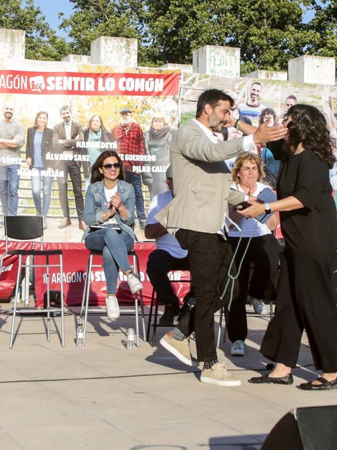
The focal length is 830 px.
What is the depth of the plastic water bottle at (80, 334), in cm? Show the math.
Edge pixels: (81, 324), (79, 347)
Actual size ~ 20.6 cm
Size in the image = sqrt((81 - 79)**2 + (347 - 324)**2) = 23 px
Depth = focal length * actual size / size in the image = 830 * 20.6 / 23 = 743.4 cm
